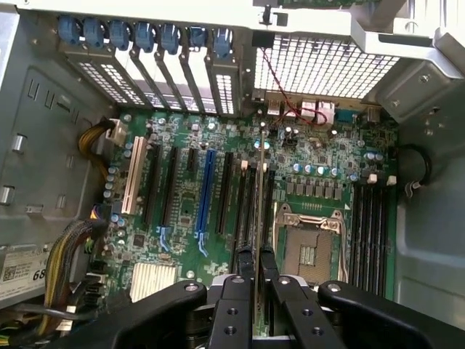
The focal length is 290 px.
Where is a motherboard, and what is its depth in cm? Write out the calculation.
Position in the image: (182, 195)
Edges: (103, 205), (353, 206)
Apparent size = sqrt((353 - 103)^2 + (206 - 205)^2) = 250 px
True size ≈ 27.0 cm
Depth = focal length * true size / apparent size = 290 * 27.0 / 250 = 31.3 cm
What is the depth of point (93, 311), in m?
0.237
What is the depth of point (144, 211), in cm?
30.6
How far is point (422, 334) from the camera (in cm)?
7.4
